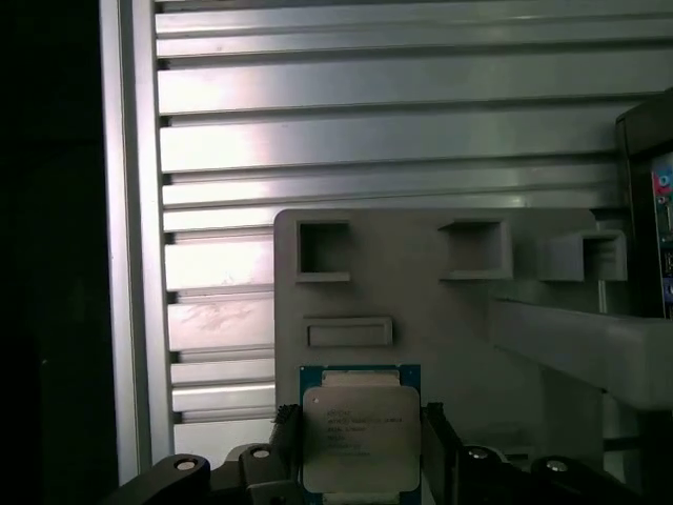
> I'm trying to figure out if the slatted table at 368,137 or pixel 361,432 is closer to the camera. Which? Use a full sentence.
The nearer to the camera, of the slatted table at 368,137 and pixel 361,432, is pixel 361,432.
